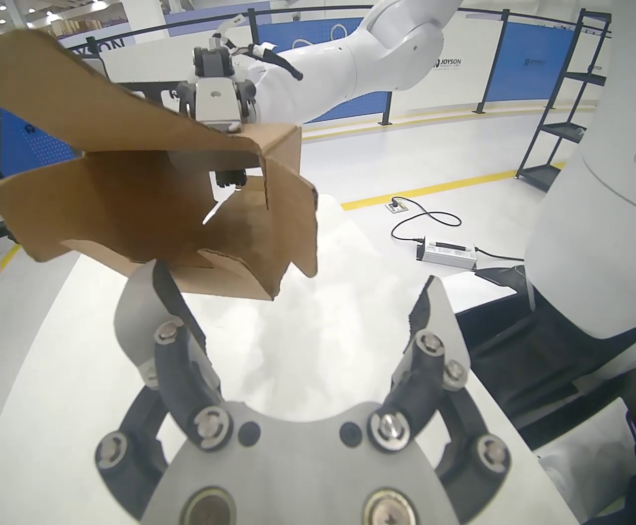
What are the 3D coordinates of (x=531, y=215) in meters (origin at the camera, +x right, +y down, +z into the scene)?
(1.493, -0.337, 1.473)

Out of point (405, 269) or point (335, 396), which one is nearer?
point (335, 396)

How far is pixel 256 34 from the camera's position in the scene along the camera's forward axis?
2112mm

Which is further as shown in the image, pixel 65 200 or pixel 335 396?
pixel 335 396

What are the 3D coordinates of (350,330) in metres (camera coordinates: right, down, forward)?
(0.065, 0.090, 0.338)

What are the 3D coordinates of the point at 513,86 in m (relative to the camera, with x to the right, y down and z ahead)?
(2.873, -2.482, 2.978)

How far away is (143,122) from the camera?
0.06 metres

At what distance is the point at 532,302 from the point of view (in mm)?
563

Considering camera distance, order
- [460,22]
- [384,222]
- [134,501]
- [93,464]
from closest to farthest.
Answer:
[134,501]
[93,464]
[384,222]
[460,22]

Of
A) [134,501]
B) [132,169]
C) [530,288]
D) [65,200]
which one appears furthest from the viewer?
[530,288]

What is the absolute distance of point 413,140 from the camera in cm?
255.7

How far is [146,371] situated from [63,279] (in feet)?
6.31

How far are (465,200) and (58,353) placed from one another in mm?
2091

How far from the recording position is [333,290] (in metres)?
0.39

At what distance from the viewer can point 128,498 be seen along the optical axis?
53 millimetres

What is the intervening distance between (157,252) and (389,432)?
0.15 meters

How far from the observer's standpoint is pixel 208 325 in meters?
0.35

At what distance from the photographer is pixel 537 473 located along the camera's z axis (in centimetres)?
20.4

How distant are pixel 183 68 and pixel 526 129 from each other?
3.81 metres

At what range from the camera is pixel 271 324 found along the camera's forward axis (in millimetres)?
350

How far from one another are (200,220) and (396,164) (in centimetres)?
234.7

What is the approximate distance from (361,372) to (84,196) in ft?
1.00

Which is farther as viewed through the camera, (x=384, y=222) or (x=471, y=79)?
(x=471, y=79)
